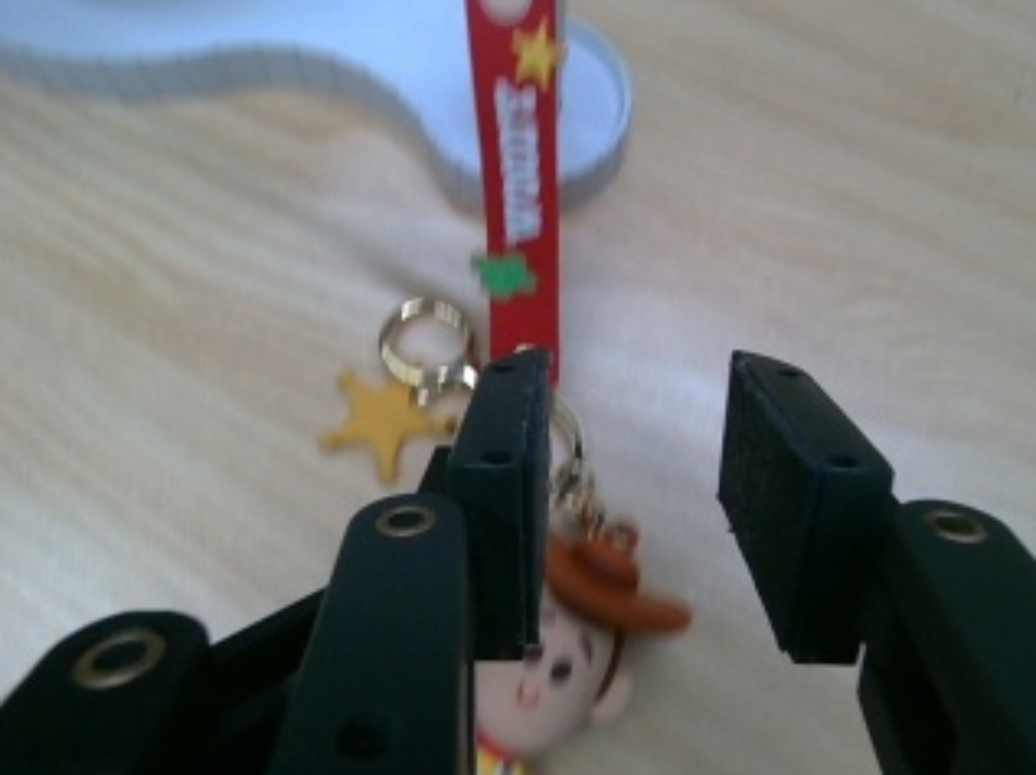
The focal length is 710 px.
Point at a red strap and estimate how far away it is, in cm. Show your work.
Location: (511, 116)
Opposite edges: (485, 188), (557, 188)
Size in the image = 557 - 485 = 72 px
True size ≈ 1.4 cm
Depth = focal length · true size / size in the image = 710 · 1.4 / 72 = 13.8 cm
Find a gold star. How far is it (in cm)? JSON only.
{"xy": [387, 416], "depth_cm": 17.1}
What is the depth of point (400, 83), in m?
0.19
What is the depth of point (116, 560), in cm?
15.7
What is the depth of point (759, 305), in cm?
19.2
